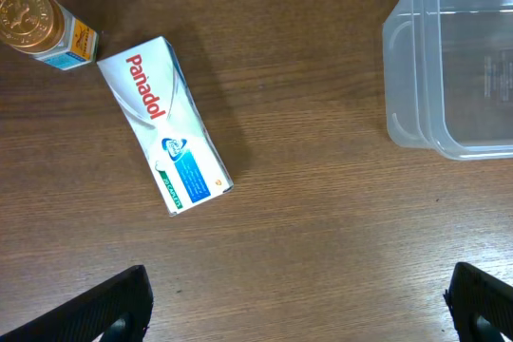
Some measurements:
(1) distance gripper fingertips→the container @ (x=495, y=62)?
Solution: Around 0.281 m.
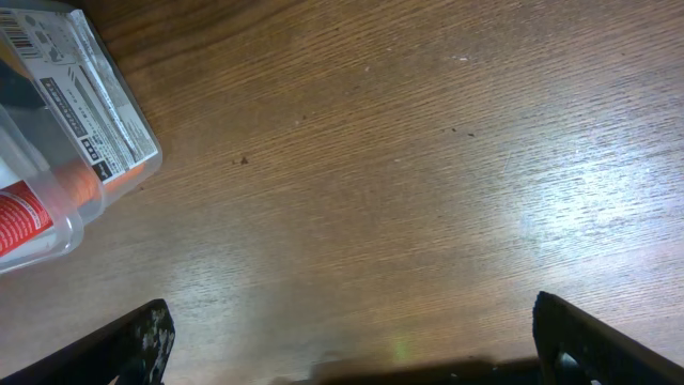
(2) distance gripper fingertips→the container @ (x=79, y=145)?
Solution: Around 0.169 m.
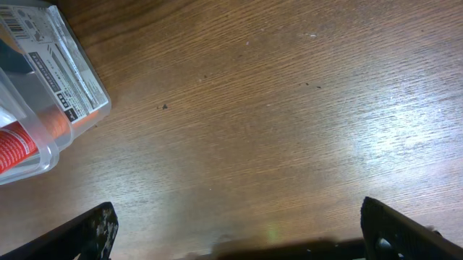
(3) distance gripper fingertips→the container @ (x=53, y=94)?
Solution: Around 0.170 m.
